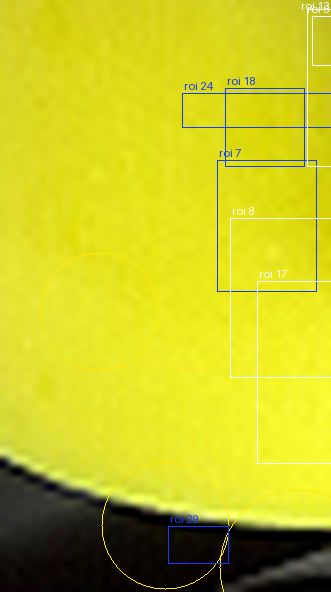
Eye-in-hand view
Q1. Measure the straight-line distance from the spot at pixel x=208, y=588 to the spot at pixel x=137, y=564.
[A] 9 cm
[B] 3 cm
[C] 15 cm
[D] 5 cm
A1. [B]

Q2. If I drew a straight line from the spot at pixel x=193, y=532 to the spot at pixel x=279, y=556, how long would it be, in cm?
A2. 4 cm

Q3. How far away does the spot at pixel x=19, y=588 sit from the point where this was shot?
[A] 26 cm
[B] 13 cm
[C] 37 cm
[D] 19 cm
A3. [A]

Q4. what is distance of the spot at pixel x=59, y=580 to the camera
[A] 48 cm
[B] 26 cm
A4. [B]

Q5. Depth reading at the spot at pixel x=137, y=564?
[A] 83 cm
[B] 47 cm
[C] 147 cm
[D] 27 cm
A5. [D]

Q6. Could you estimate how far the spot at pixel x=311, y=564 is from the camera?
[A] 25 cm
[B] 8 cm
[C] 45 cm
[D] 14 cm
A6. [A]

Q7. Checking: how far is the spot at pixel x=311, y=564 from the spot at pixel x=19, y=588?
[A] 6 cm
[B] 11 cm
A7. [B]

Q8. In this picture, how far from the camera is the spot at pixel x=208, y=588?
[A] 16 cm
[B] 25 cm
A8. [B]

